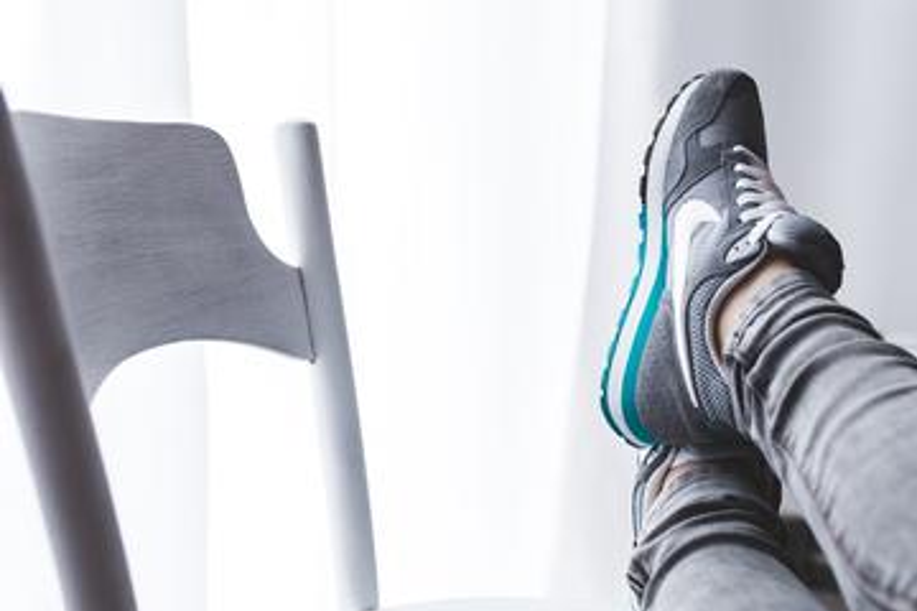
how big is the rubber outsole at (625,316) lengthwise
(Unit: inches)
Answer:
10.7 inches.
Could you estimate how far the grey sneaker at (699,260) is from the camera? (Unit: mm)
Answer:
1200 millimeters.
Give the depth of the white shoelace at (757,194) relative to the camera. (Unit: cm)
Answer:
126.1 centimeters.
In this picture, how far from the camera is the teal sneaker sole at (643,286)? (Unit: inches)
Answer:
52.6 inches.
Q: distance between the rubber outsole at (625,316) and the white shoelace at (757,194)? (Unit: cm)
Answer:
15.7 centimeters.
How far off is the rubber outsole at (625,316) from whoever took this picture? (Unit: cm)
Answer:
134.7 centimeters.
